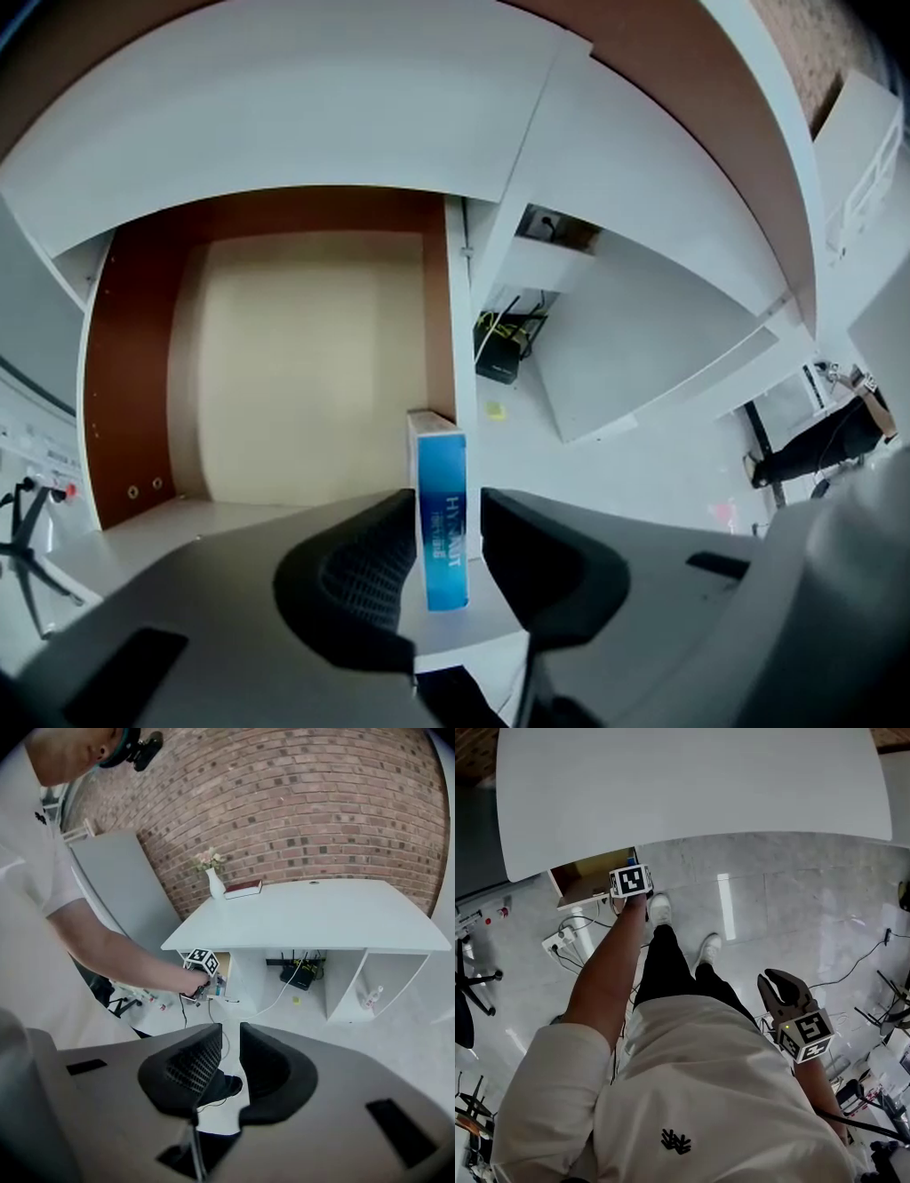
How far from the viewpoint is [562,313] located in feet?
2.799

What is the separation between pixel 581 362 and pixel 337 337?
75.4 cm

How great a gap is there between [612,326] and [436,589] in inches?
29.27

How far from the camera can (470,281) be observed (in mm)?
155

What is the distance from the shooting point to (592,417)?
2.281ft

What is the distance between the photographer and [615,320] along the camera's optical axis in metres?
0.617

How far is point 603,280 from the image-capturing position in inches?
25.77

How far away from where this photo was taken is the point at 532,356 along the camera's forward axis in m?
1.054

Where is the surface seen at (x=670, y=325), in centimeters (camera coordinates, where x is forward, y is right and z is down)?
(45.4, 49.6, -9.6)

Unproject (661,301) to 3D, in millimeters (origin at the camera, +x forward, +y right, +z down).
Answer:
(471, 492, -156)

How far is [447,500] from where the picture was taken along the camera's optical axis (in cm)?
9.4

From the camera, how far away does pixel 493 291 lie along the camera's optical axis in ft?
2.807

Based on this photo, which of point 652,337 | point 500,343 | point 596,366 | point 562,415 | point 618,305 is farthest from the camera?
point 500,343

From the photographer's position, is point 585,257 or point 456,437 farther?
point 585,257

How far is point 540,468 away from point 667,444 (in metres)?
0.802

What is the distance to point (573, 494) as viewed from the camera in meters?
0.758

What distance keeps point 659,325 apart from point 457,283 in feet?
1.935

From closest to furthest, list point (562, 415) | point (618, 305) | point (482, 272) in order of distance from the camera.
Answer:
point (482, 272) < point (618, 305) < point (562, 415)

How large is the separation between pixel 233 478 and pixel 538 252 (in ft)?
2.785

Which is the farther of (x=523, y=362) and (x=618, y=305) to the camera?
(x=523, y=362)

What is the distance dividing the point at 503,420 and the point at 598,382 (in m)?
0.359

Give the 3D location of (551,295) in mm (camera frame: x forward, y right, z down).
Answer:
(872, 365, -266)

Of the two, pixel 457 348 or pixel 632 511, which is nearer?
pixel 457 348
